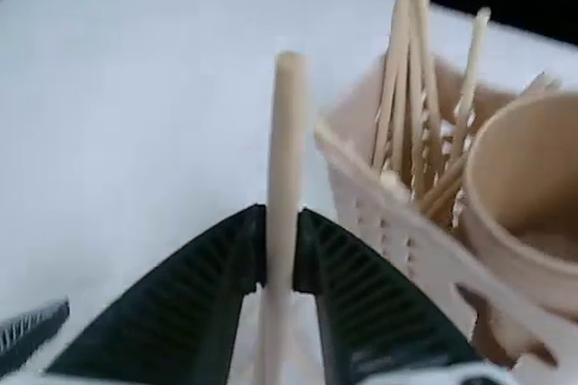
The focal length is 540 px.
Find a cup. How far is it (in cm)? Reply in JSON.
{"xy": [571, 216], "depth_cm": 24.2}
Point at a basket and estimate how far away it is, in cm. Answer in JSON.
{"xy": [423, 247], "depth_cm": 23.6}
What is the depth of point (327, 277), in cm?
10.7
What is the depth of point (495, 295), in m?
0.207
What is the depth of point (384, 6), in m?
0.552
